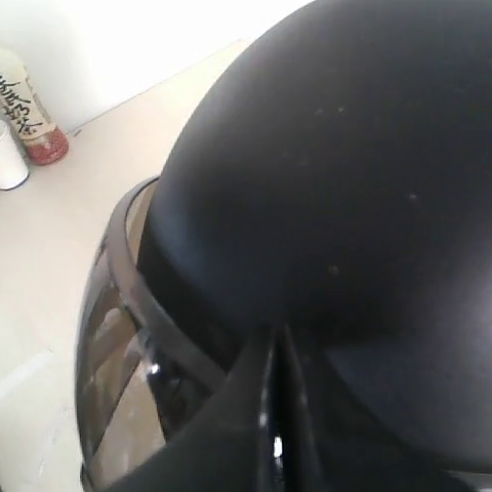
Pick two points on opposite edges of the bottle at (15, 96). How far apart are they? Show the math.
True span ≈ 5.2 cm
Opposite edges: (1, 106), (32, 86)
Apparent span = √((32 - 1)² + (106 - 86)²) = 37 px
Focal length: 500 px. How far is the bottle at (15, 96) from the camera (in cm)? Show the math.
Depth = focal length · true span / apparent span = 500 · 5.2 / 37 = 70.3 cm
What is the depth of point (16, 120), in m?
0.763
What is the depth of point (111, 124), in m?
0.897
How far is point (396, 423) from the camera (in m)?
0.108
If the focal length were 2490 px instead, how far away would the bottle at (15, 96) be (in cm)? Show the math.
Depth = focal length · true span / apparent span = 2490 · 5.2 / 37 = 349.9 cm
